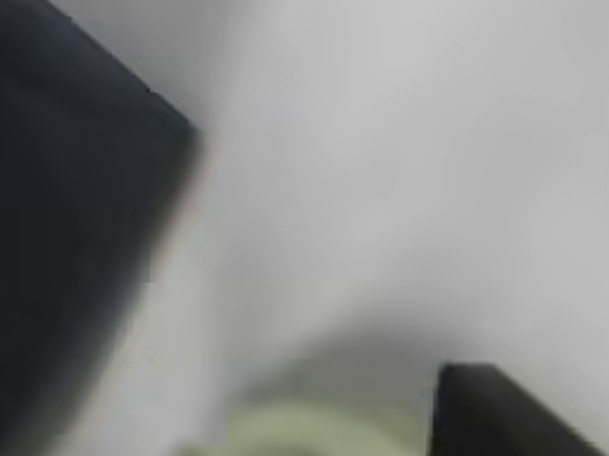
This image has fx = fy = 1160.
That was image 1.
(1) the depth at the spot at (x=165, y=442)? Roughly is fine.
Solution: 329 mm.
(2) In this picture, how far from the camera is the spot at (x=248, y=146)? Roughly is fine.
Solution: Close to 338 mm.
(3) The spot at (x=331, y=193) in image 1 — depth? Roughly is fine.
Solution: 331 mm or so.
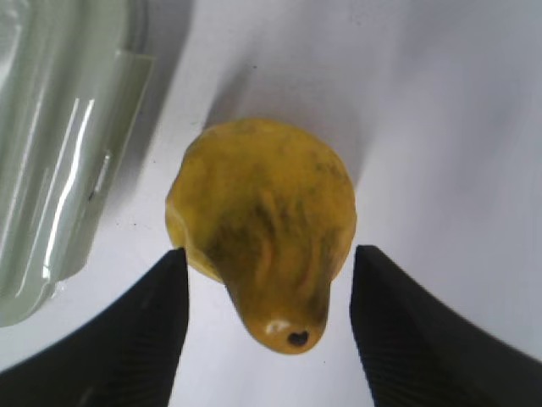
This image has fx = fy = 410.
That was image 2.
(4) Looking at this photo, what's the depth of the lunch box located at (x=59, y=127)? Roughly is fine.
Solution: Roughly 126 mm from the viewpoint.
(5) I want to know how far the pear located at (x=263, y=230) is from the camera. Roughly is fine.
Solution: It's 126 mm away.
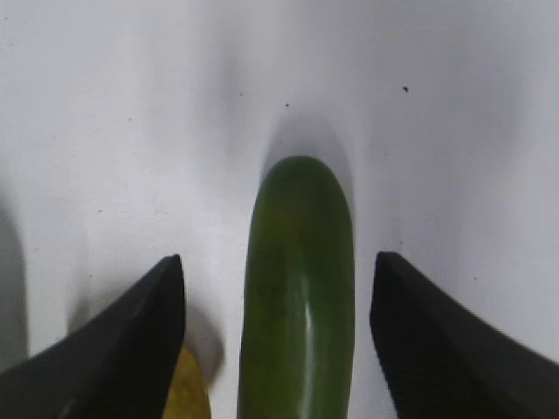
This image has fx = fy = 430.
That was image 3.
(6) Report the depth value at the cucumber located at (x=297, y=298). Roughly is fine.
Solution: Somewhere near 152 mm.
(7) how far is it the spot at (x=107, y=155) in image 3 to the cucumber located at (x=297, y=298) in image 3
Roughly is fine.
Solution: Straight line: 101 mm.
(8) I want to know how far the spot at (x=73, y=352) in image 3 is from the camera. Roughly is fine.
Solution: Around 73 mm.
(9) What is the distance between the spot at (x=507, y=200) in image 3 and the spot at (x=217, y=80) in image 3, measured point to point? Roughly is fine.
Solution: They're about 128 mm apart.
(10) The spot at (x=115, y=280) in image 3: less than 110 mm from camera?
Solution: No.
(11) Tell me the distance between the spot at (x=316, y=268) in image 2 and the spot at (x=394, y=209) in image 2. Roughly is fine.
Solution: I'd say 83 mm.
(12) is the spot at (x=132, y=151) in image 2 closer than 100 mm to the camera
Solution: No.
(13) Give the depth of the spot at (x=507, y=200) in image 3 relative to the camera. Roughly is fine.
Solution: 177 mm.
